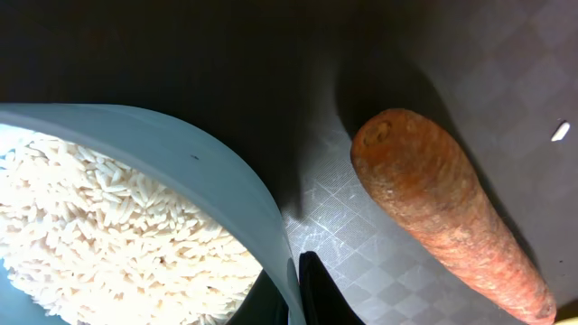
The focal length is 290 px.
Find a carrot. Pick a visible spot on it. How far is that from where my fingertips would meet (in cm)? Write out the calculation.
Where the fingertips would meet: at (288, 266), depth ≈ 9.5 cm
Carrot: at (414, 170), depth ≈ 6.8 cm
Ahead = object depth − fingertip depth = 6.8 − 9.5 = -2.7 cm
Right of the fingertips ≈ 3.0 cm
Down from the fingertips ≈ -3.2 cm
Straight-line distance = √(ahead² + right² + down²) = √((-2.7)² + 3.0² + (-3.2)²) = 5.2 cm
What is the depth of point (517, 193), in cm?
10.5
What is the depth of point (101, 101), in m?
0.087
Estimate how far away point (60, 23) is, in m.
0.077
